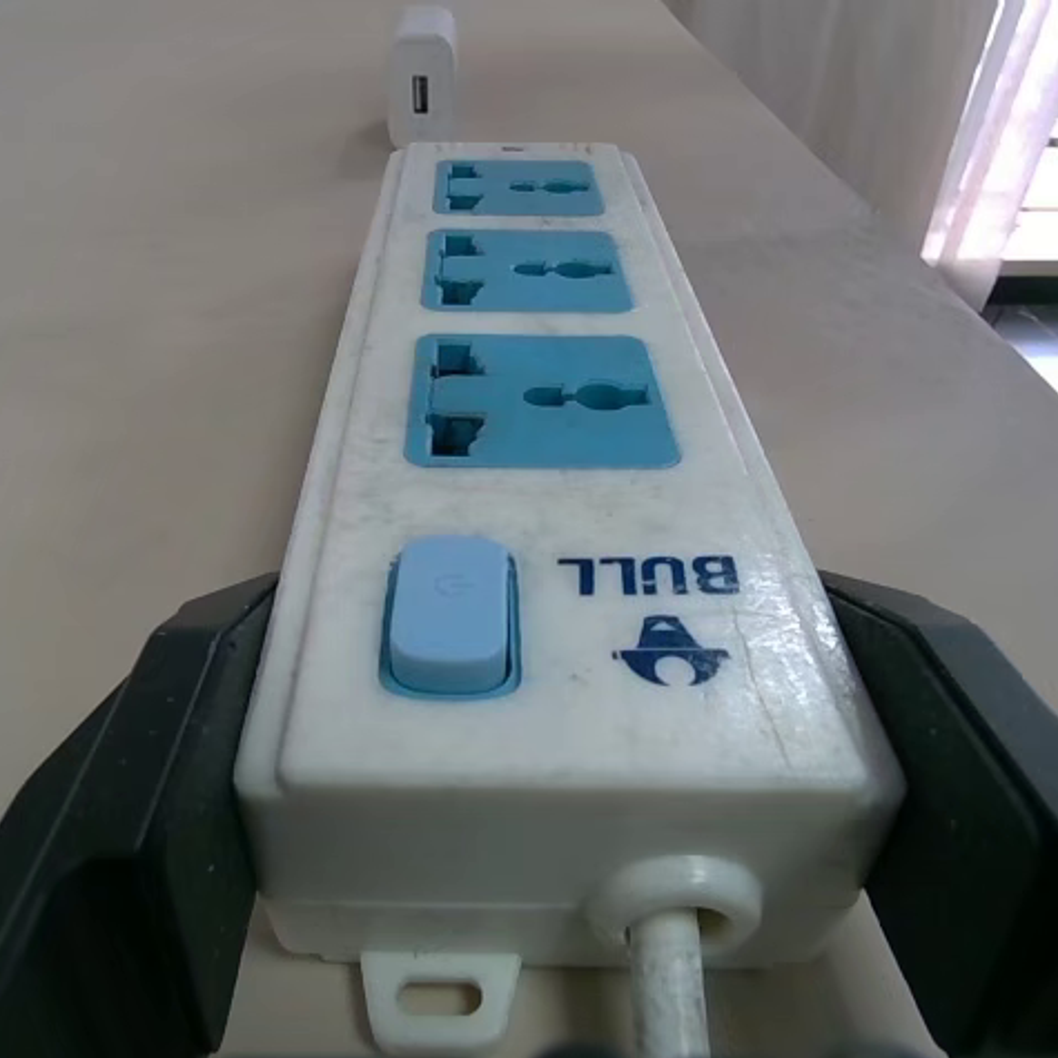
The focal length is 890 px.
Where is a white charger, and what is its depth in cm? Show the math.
Position in the image: (424, 61)
Endpoints: (390, 76), (455, 76)
Size in pixels = 455 - 390 = 65 px
Actual size ≈ 2.0 cm
Distance from the camera = focal length * actual size / size in pixels = 890 * 2.0 / 65 = 27.4 cm
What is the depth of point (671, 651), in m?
0.08
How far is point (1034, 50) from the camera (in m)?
0.96
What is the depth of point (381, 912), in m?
0.08
